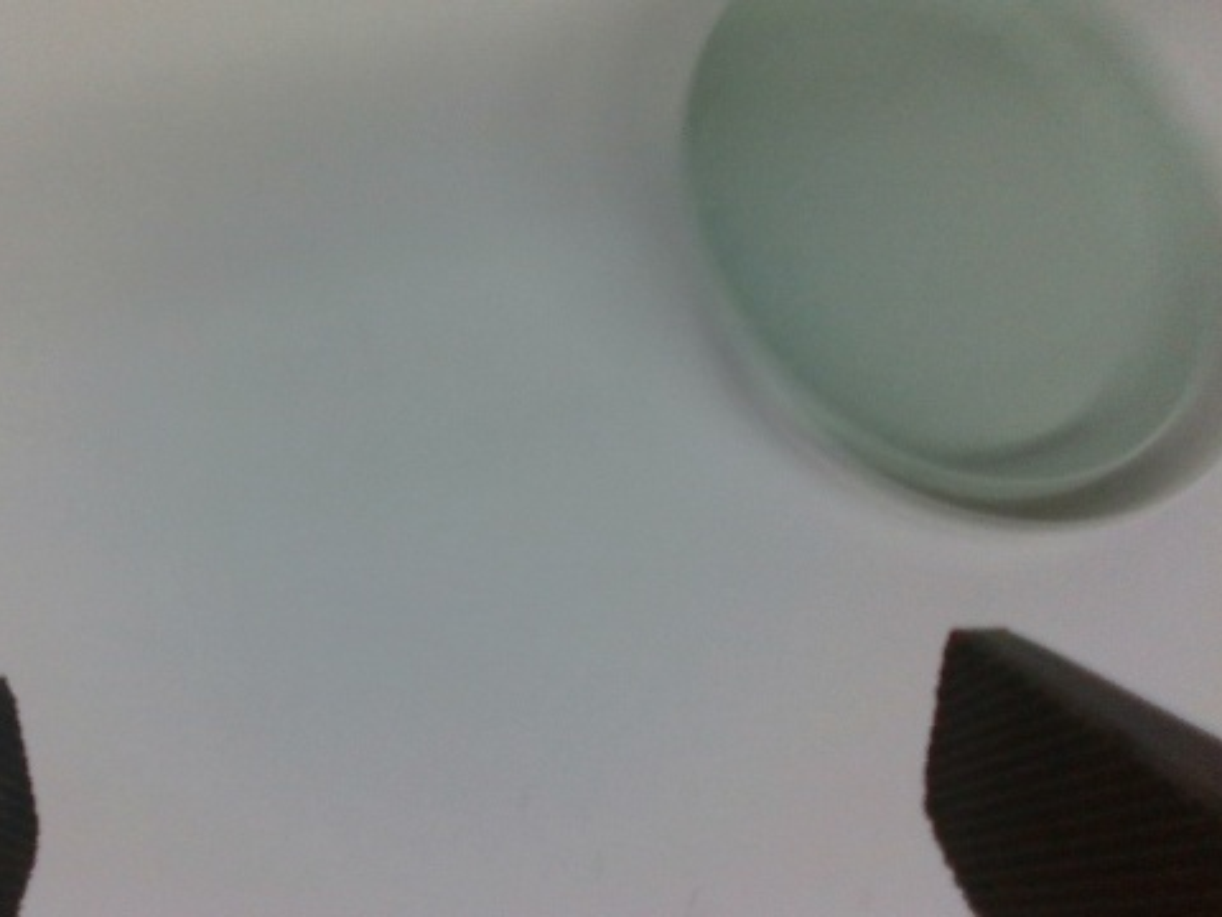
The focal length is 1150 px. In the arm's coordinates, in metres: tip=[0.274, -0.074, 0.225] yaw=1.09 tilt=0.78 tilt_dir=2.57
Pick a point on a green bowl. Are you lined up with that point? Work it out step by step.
Green bowl: at (950, 243)
Going straight down, the gripper lands at: (398, 868)
Offset right in the picture ≈ 0.198 m
Offset up in the picture ≈ 0.198 m
Picture right, in the arm's axes = (cos(yaw), sin(yaw)) = (cos(1.09), sin(1.09)) = (0.462, 0.887)
Picture up, in the arm's axes = (-sin(yaw), cos(yaw)) = (-0.887, 0.462)
Move = offset right × picture right + offset up × picture up = 0.198 × (0.462, 0.887) + 0.198 × (-0.887, 0.462) = (-0.084, 0.267) m
Target = tip + move = (0.274, -0.074) + (-0.084, 0.267) = (0.190, 0.193) m
Length of the move = √((-0.084)² + 0.267²) = 0.280 m
Lined up (within 0.02 m)? 0.280 ≥ 0.02, so no
